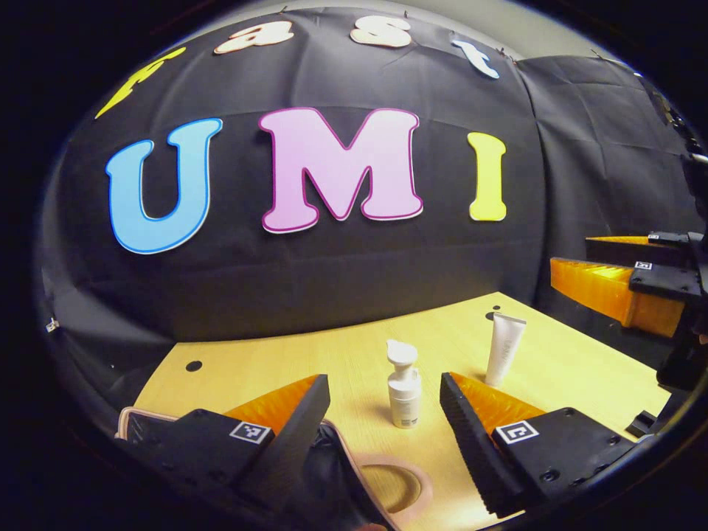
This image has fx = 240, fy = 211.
Input: Where in the image can you see a pump bottle?
Output: (x=403, y=386)
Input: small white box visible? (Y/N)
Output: N
Input: Distance of the tube located at (x=505, y=346) relative to pixel (x=525, y=395) in cm?
Output: 13.5
